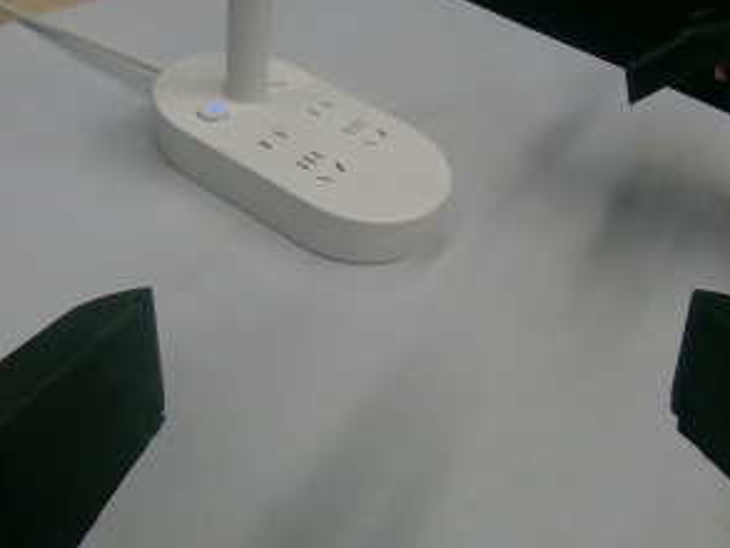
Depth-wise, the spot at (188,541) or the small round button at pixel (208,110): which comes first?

I'd say the spot at (188,541).

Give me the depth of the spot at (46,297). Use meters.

Roughly 0.233 meters from the viewpoint.

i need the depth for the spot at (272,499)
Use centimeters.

I'd say 19.8 centimeters.

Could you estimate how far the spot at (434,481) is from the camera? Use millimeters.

The spot at (434,481) sits about 214 millimeters away.

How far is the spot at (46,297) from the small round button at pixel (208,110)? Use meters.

I get 0.123 meters.

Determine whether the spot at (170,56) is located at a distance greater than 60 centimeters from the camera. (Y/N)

N

